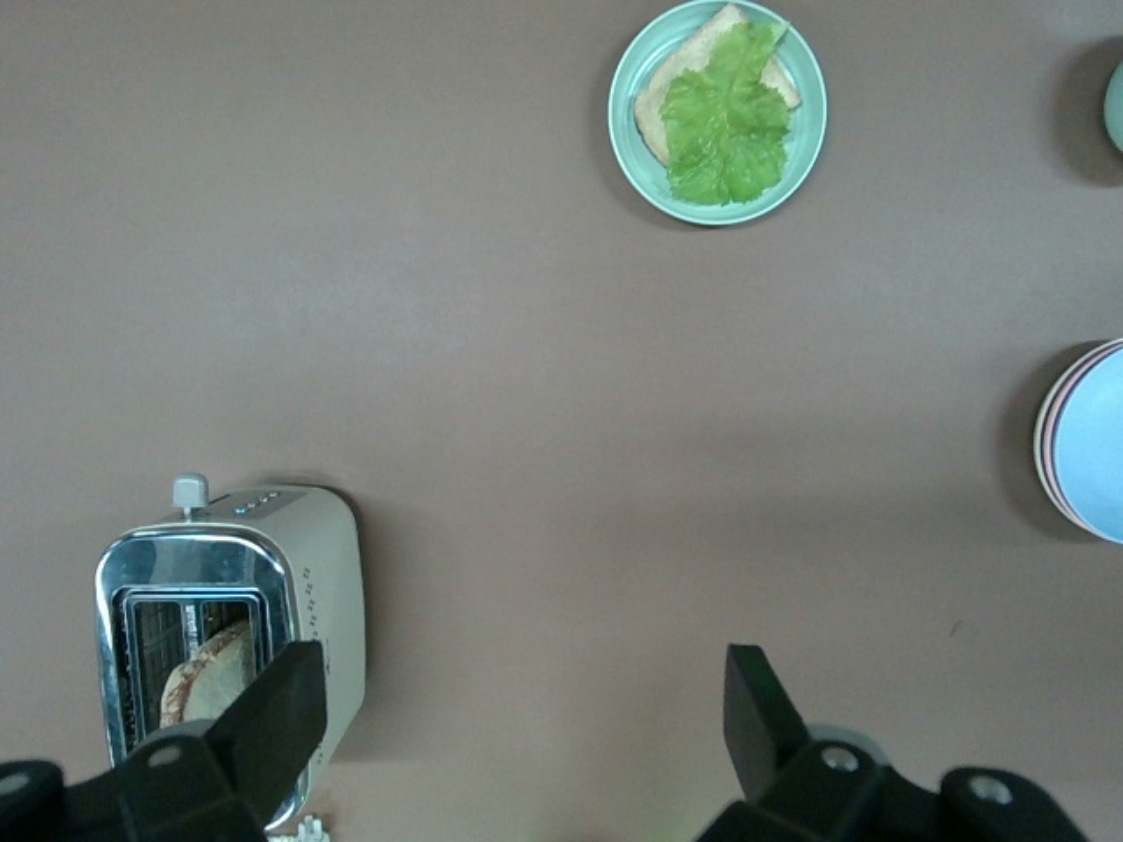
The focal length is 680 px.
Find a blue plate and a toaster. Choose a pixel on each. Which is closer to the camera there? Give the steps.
Blue plate: pixel (1090, 428), depth ≈ 63.5 cm
Toaster: pixel (251, 570), depth ≈ 50.3 cm
Depths: 50.3 < 63.5
Closer: toaster
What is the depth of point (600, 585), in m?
0.687
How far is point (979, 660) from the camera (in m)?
0.697
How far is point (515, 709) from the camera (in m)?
0.703
